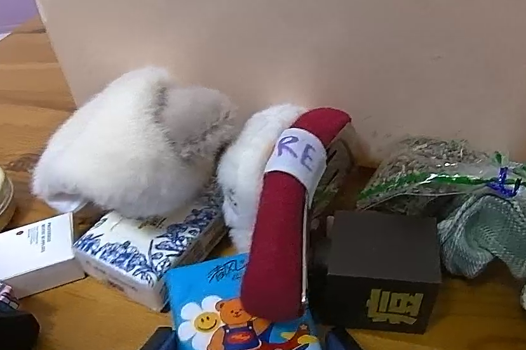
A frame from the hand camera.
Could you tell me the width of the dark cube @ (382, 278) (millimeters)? around 40 mm
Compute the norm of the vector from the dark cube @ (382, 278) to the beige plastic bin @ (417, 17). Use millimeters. around 101 mm
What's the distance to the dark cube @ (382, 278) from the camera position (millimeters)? around 155 mm
